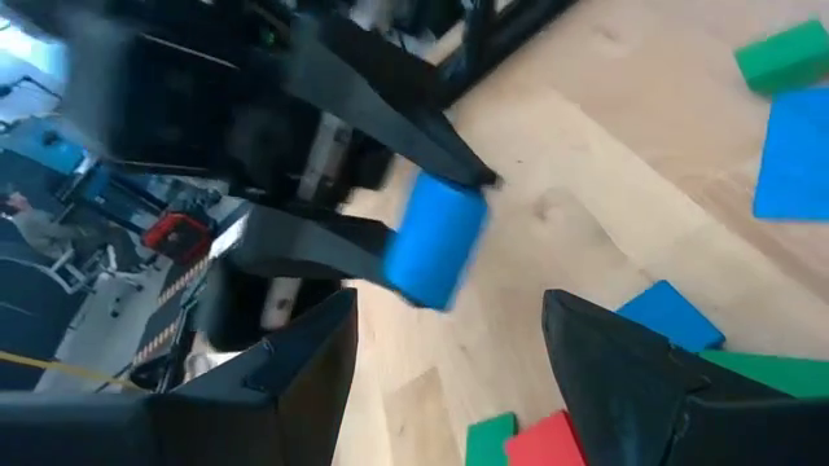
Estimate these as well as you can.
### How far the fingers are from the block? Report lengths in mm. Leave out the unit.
20

